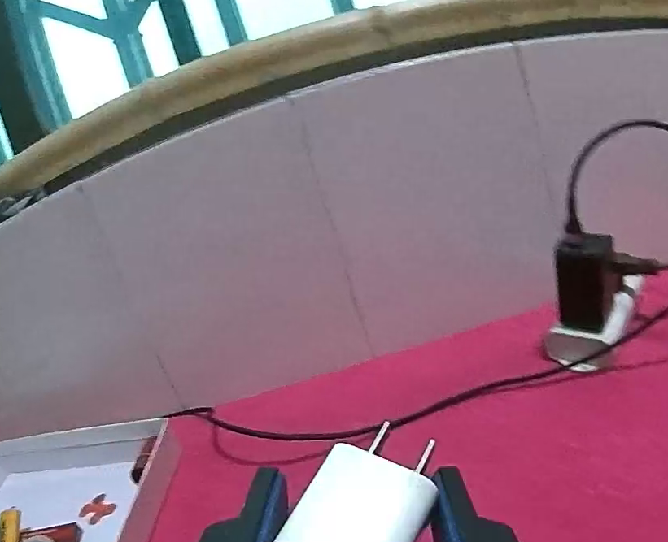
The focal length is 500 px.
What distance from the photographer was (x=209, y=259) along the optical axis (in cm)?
42.7

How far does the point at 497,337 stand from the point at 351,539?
36.5 cm

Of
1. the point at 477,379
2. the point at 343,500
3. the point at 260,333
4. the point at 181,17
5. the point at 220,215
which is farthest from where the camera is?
the point at 181,17

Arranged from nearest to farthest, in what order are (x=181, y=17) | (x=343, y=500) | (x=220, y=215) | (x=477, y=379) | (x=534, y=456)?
1. (x=343, y=500)
2. (x=534, y=456)
3. (x=477, y=379)
4. (x=220, y=215)
5. (x=181, y=17)

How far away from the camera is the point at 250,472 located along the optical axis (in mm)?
361

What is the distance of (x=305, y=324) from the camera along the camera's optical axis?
1.474 feet

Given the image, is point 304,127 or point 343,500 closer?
point 343,500

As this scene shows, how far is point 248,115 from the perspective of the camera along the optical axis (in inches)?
15.42

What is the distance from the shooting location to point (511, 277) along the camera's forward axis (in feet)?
1.447

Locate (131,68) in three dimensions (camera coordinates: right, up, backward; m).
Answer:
(-0.262, 0.272, -0.583)

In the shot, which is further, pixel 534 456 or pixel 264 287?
pixel 264 287

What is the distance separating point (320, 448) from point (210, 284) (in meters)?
0.173

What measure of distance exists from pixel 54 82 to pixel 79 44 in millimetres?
63

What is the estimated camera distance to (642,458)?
25.0 centimetres

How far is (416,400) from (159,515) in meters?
0.226

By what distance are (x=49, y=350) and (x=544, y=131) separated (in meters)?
0.512

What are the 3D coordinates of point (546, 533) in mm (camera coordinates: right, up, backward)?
(117, -141, -230)

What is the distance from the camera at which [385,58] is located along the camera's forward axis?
421mm

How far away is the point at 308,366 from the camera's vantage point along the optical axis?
0.462m

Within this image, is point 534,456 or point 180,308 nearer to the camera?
point 534,456

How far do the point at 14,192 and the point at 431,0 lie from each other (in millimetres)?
431

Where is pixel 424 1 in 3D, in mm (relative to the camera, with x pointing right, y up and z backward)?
(77, 249, -405)

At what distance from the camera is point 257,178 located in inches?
16.05
